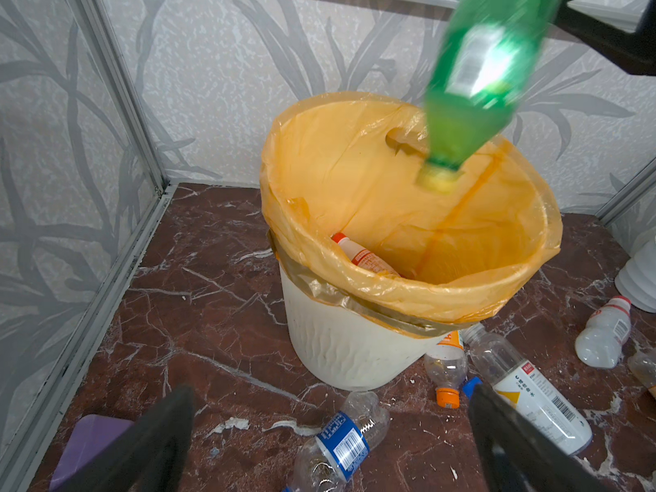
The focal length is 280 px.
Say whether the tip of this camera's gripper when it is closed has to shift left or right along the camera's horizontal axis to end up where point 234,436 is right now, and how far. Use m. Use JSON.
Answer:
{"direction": "left", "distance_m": 0.124}

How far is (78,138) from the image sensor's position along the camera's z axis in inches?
17.90

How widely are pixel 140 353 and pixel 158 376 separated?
0.05m

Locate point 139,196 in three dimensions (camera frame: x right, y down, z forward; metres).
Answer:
(-0.425, -0.105, 0.625)

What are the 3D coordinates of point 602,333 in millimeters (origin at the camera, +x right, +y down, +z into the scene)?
(458, 137, 457)

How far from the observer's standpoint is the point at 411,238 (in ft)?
1.40

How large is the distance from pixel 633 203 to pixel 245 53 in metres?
1.01

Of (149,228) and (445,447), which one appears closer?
(445,447)

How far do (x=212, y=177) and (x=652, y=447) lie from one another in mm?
933

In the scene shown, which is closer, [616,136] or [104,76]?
[104,76]

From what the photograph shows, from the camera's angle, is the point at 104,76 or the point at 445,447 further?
the point at 104,76

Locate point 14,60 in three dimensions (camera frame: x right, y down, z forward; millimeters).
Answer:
(-401, -222, 354)

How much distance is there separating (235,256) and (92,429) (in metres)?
0.30

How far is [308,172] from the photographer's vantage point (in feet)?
1.20

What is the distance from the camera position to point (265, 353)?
436mm

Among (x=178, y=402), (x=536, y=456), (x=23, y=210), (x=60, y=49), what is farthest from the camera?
(x=60, y=49)

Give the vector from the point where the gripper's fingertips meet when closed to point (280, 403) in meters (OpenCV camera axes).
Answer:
(-0.069, 0.161, 0.301)

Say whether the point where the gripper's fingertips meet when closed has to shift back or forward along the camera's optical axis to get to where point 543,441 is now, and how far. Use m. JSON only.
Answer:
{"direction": "back", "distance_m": 0.028}

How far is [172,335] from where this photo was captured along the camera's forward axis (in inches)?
17.21

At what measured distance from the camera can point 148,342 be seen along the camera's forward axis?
42.6 cm

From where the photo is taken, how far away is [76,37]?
43.4cm

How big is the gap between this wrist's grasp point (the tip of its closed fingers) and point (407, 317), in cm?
11.3

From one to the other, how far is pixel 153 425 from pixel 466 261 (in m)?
0.34

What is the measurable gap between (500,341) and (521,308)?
0.16m

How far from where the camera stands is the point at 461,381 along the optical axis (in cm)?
40.7

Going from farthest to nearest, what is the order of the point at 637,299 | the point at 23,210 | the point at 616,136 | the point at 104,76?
the point at 616,136, the point at 637,299, the point at 104,76, the point at 23,210

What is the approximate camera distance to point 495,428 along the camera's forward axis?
80mm
